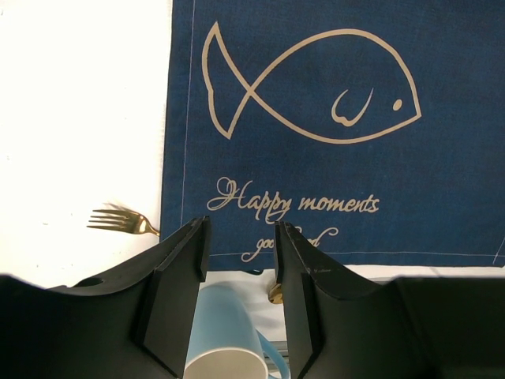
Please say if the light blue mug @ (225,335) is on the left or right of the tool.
left

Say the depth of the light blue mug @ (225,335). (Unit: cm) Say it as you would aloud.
twenty-eight centimetres

